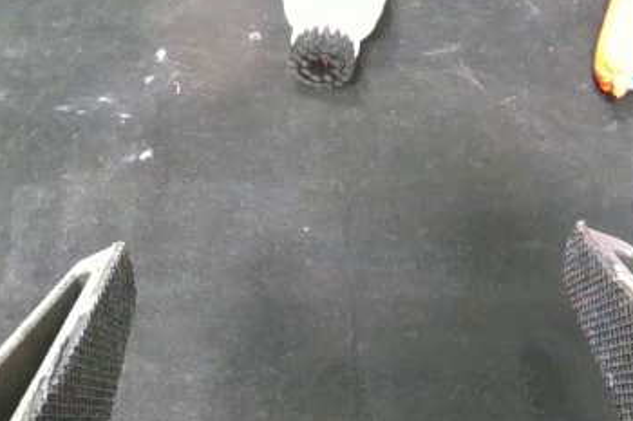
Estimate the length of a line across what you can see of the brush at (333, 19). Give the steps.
Real size ≈ 3.7 cm
Edge pixels: (286, 19), (378, 19)
Size in pixels = 378 − 286 = 92 px
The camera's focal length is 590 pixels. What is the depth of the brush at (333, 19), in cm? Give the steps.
Distance from the camera = focal length × real size ÷ size in pixels = 590 × 3.7 ÷ 92 = 23.7 cm
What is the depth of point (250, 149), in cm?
22.6
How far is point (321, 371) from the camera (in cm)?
19.4
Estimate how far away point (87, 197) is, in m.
0.220
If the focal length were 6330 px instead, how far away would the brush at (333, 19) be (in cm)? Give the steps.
Distance from the camera = focal length × real size ÷ size in pixels = 6330 × 3.7 ÷ 92 = 254.6 cm
